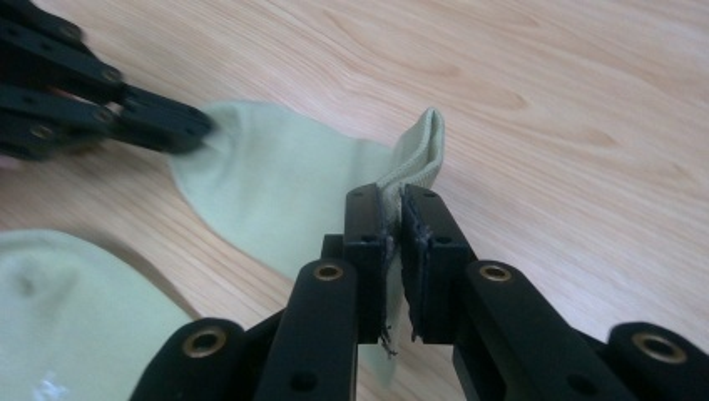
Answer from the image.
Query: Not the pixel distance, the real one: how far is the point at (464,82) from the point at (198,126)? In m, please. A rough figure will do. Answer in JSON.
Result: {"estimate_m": 0.15}
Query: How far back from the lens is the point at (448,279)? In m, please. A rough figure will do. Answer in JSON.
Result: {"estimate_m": 0.08}
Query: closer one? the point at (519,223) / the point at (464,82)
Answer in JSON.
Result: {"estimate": "point at (519,223)"}
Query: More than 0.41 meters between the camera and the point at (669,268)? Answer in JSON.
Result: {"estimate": false}
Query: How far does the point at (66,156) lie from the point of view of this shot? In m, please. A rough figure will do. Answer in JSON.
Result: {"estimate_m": 0.20}
